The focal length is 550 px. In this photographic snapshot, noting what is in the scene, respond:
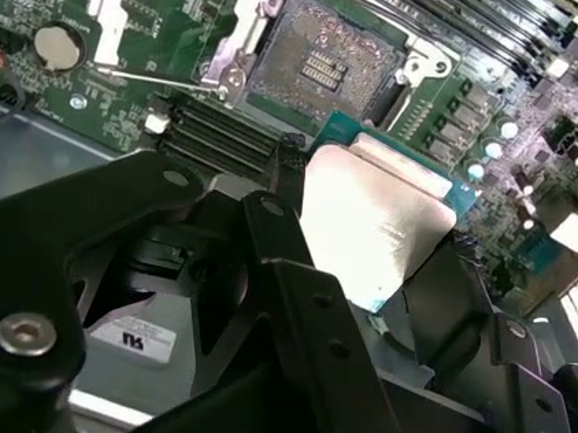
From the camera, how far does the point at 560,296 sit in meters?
0.28

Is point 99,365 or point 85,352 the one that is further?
point 99,365

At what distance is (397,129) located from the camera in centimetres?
27.3

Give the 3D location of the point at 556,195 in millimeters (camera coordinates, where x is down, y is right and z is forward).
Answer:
(-11, 141, 278)

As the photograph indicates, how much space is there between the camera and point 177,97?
0.896 ft

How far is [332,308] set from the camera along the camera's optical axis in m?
0.08

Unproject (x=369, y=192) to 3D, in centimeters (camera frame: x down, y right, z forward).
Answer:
(-0.6, 2.1, 14.1)

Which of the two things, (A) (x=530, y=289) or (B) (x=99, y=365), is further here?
(A) (x=530, y=289)

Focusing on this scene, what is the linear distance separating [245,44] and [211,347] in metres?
0.18

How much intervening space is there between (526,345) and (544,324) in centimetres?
19.0

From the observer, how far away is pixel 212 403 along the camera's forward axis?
0.07m

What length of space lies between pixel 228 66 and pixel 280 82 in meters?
0.03

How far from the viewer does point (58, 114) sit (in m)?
0.29

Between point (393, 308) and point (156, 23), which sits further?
point (393, 308)

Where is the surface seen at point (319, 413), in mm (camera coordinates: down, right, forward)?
(24, 4, 64)

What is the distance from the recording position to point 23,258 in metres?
0.07

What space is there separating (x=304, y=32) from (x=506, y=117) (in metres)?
0.11

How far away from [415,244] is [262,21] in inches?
5.60

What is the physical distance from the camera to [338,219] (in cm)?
14.7

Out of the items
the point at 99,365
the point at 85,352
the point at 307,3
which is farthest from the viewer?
the point at 307,3

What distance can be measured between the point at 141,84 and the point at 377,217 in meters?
0.17

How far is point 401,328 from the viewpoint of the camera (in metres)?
0.29

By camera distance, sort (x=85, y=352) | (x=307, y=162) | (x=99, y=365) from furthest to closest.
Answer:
(x=99, y=365), (x=307, y=162), (x=85, y=352)
